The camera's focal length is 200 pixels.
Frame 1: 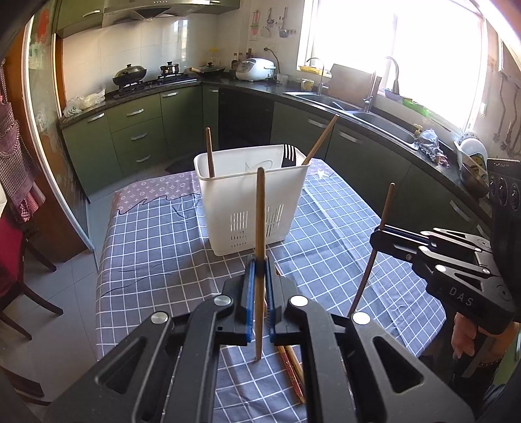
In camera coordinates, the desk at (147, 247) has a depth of 31.7 cm.
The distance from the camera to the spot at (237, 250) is 32.6 cm.
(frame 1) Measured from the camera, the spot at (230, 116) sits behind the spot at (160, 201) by 99.3 cm.
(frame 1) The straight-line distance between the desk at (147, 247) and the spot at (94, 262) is 112.3 cm.
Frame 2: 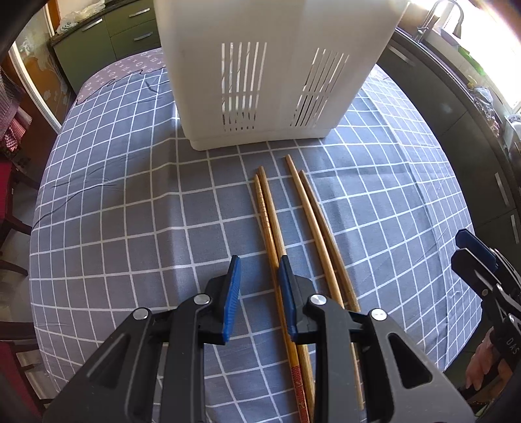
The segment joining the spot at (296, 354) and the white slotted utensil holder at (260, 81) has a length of 17.8 cm.
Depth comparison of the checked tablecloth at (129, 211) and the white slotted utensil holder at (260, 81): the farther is the checked tablecloth.
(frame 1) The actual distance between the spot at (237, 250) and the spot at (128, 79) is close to 174.3 cm.
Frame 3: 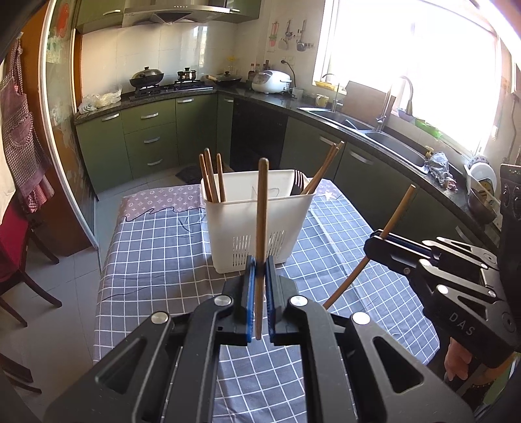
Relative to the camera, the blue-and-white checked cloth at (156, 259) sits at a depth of 32.6 cm.
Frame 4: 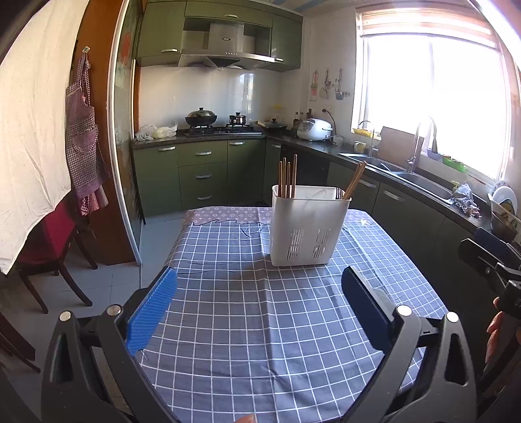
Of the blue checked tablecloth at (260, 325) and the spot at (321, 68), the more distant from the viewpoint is the spot at (321, 68).
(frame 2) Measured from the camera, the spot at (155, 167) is 15.0 cm away.
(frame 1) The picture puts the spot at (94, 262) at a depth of 96.1 cm.
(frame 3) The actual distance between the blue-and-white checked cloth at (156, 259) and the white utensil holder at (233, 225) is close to 18.8 cm.
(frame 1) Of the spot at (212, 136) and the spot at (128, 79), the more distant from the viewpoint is the spot at (212, 136).
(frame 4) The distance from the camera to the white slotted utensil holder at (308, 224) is 35.6 cm.
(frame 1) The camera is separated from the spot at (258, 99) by 110.3 cm.
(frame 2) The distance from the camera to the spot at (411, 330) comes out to 12.3 cm.
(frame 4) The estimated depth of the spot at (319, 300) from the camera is 32.6 cm.
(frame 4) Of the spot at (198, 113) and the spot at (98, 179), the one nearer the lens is the spot at (98, 179).
